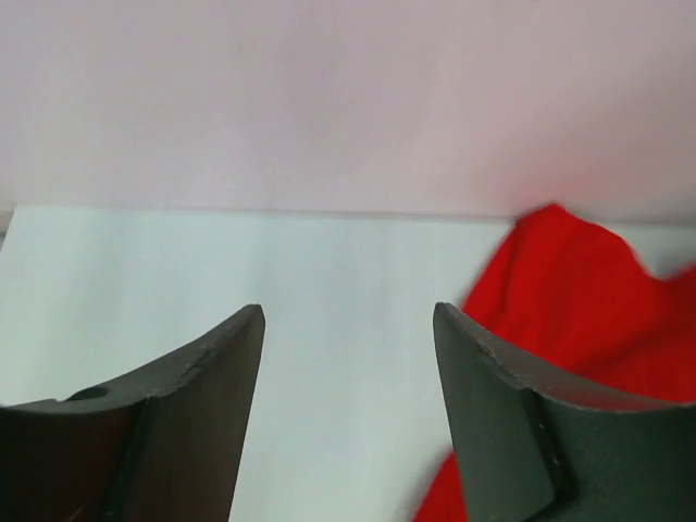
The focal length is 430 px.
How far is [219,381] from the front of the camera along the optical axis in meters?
0.102

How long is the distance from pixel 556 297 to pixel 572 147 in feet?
0.504

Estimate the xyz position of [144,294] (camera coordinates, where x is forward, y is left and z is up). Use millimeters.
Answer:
(412, 200, -36)

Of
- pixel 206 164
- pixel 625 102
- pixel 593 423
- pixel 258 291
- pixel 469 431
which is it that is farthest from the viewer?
pixel 258 291

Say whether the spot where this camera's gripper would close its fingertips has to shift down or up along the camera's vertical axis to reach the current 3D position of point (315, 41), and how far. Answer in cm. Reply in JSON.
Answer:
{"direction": "up", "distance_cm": 13.8}

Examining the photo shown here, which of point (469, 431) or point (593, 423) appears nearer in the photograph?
point (593, 423)

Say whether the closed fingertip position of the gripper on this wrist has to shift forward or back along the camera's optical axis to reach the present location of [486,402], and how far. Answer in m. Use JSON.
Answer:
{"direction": "back", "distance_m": 0.054}

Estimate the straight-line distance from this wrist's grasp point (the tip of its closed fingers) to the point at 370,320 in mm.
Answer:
262

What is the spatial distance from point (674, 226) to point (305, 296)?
1.322ft

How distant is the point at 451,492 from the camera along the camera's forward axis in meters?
0.346

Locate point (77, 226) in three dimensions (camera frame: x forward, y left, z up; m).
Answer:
(0.434, 0.279, 0.031)

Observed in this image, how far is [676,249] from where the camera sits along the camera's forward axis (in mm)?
445

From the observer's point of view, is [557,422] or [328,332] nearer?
[557,422]

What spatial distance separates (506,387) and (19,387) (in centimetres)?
45.1

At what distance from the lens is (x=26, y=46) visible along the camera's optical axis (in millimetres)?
244

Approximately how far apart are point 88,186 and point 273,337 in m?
0.220

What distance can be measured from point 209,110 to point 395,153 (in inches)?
5.58

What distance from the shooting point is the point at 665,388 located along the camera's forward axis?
0.385m

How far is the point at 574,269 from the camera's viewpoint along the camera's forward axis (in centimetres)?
42.4

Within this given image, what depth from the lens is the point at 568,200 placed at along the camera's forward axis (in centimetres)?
41.3

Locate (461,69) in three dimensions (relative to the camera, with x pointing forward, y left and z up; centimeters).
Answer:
(25.7, -6.7, 11.4)

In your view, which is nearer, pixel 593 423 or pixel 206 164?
pixel 593 423

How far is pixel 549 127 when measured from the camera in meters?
0.308

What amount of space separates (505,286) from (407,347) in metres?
0.115

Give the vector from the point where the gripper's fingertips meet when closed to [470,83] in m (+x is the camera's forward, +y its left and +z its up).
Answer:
(0.118, -0.077, 0.127)

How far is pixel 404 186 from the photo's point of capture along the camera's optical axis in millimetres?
388

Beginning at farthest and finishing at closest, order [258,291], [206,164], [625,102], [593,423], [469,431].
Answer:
[258,291], [206,164], [625,102], [469,431], [593,423]
